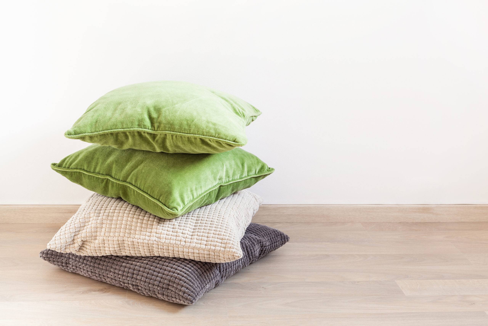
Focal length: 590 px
- What's the camera's distance to the cream textured pillow at column 158, row 232?
- 127 cm
- Figure out the length of the grey textured pillow at column 169, row 269.
- 54 cm
- how wide would u say the stack of pillow at column 163, row 192 is
- 54 cm
- Not the pixel distance, the real one: how far is the dark green velvet pillow at column 162, row 175 from the stack of pillow at column 163, row 192?
- 5 cm
